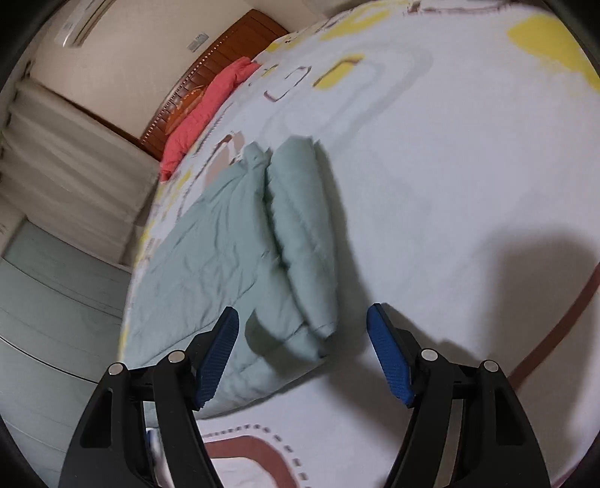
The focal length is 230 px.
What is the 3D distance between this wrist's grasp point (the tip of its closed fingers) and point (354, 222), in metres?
0.064

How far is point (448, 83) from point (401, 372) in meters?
0.203

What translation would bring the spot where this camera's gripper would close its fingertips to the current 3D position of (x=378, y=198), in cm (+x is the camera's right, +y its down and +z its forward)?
(4.5, -7.0, 0.4)

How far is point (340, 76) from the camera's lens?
0.774 feet

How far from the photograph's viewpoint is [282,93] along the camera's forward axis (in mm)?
359

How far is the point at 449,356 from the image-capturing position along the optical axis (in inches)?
3.01

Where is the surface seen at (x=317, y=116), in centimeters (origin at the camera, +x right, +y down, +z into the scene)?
(1.6, -15.3, 22.7)

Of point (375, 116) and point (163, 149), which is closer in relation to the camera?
point (375, 116)

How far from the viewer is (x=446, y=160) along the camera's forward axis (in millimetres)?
109

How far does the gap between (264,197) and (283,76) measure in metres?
0.440

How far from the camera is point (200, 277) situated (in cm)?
22.0

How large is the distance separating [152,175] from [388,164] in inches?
79.89

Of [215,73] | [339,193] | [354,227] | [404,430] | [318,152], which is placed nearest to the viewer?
[404,430]

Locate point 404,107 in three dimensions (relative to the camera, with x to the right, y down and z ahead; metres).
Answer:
(0.080, -0.116, 0.144)

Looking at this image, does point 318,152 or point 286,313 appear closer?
point 286,313

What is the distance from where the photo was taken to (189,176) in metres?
0.622

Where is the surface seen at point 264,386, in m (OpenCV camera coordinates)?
(-0.022, 0.076, 0.115)

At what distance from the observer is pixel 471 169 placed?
0.314ft

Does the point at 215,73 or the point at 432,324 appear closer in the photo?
the point at 432,324

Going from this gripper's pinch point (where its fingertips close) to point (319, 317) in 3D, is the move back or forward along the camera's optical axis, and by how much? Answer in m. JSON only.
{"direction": "back", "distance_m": 0.020}

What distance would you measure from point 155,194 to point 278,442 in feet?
7.076

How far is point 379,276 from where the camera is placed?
0.115 metres

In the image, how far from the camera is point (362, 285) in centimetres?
11.9

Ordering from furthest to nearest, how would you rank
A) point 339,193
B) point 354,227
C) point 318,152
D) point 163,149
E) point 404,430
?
point 163,149, point 318,152, point 339,193, point 354,227, point 404,430

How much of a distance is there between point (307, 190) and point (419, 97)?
123mm

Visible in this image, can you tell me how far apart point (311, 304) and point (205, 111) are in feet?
4.311

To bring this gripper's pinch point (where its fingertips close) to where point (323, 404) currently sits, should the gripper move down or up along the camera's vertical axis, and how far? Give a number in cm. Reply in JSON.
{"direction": "down", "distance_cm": 4.3}
